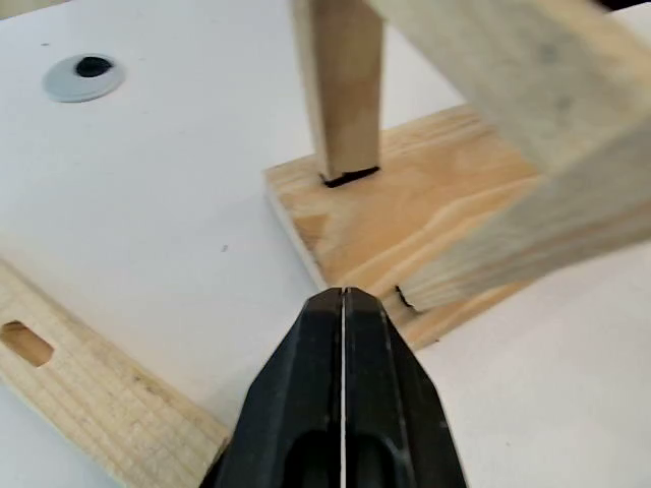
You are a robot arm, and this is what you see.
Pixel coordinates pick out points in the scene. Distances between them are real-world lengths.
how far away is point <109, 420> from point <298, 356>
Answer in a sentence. In the real scene, point <298, 356> and point <109, 420> are separated by 10.6 centimeters, point to point.
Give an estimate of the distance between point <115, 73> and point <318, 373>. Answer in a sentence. The direct distance between point <115, 73> and point <318, 373> works out to 32.8 centimeters.
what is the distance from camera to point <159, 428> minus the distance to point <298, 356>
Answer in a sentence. The depth of point <159, 428> exceeds that of point <298, 356> by 5.5 centimeters.
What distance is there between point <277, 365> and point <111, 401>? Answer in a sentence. distance from point <277, 365> to point <111, 401> is roughly 10.5 centimeters
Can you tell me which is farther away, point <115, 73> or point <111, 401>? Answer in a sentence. Seen from the camera, of point <115, 73> and point <111, 401> the further one is point <115, 73>.
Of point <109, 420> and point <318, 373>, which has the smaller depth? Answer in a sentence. Between point <109, 420> and point <318, 373>, the one closer to the camera is point <318, 373>.
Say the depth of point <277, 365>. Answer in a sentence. The z-distance from the camera to point <277, 365> is 6.3 centimeters.
